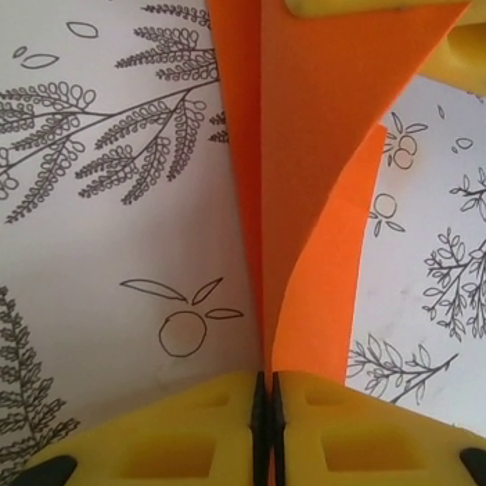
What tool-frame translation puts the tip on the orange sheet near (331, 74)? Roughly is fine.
Right by 0 inches, up by 2 inches and forward by 1 inch
